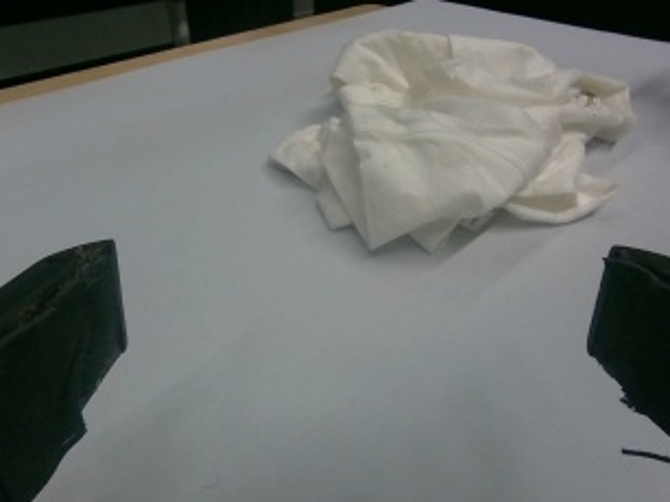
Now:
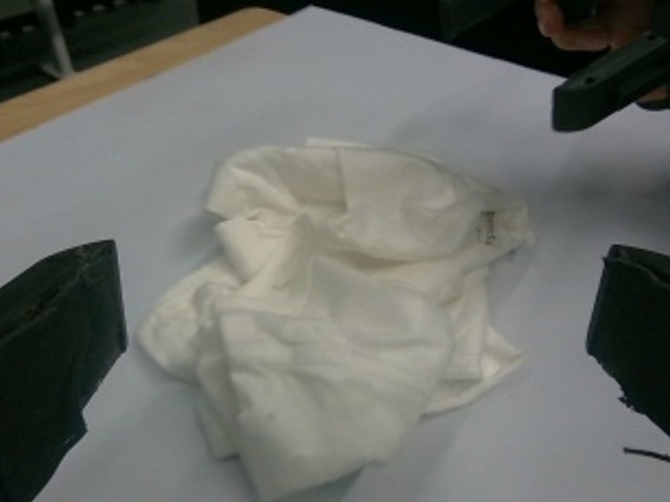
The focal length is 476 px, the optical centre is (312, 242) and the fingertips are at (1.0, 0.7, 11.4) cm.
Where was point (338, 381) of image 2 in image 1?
[445, 141]
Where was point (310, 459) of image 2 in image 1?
[418, 197]
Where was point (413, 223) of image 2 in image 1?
[516, 83]
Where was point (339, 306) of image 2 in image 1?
[448, 112]
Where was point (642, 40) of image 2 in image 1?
out of view
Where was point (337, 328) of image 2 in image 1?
[445, 116]
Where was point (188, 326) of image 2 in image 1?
[313, 147]
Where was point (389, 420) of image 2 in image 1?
[489, 179]
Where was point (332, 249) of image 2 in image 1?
[442, 92]
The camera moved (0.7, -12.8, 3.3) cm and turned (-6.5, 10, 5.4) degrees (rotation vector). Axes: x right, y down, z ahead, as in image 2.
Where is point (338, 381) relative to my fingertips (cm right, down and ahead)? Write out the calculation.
Match in image 1: (445, 141)
Lens distortion: small
Corrected for the turn = (445, 141) rotated by (6.5, -10, -5.4) degrees = (349, 79)
Shift in y = 79 − 381 = -302 px
Pixels from centre = 79 − 242 = -163 px
Depth = (focal length × move down − pixels from centre × move ahead) ÷ shift = (476 × (-12.8) − (-163) × 3.3) ÷ (-302) = (-6092.8 − (-537.9)) ÷ (-302) = -5554.9 ÷ (-302) = 18.4 cm
Right of the camera = (x − centre x) × depth ÷ focal length = (338 − 312) × 18.4 ÷ 476 = 1.0 cm
Down from the camera = (y − centre y) × depth ÷ focal length = (381 − 242) × 18.4 ÷ 476 = 5.4 cm
From the fingertips = (right, down, depth) − fingertips = (1.0, 5.4, 18.4) − (1.0, 0.7, 11.4) = (0.0, 4.7, 7.0) cm
Would the fingertips close on that exact spot? no
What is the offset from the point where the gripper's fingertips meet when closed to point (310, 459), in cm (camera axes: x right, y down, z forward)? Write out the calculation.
Match in image 1: (418, 197)
Lens distortion: small
Corrected for the turn = (418, 197) rotated by (6.5, -10, -5.4) degrees = (327, 137)
Shift in y = 137 − 459 = -322 px
Pixels from centre = 137 − 242 = -105 px
Depth = (focal length × move down − pixels from centre × move ahead) ÷ shift = (476 × (-12.8) − (-105) × 3.3) ÷ (-322) = (-6092.8 − (-346.5)) ÷ (-322) = -5746.3 ÷ (-322) = 17.8 cm
Right of the camera = (x − centre x) × depth ÷ focal length = (310 − 312) × 17.8 ÷ 476 = -0.1 cm
Down from the camera = (y − centre y) × depth ÷ focal length = (459 − 242) × 17.8 ÷ 476 = 8.1 cm
From the fingertips = (right, down, depth) − fingertips = (-0.1, 8.1, 17.8) − (1.0, 0.7, 11.4) = (-1.1, 7.4, 6.4) cm
Would the fingertips close on that exact spot? no
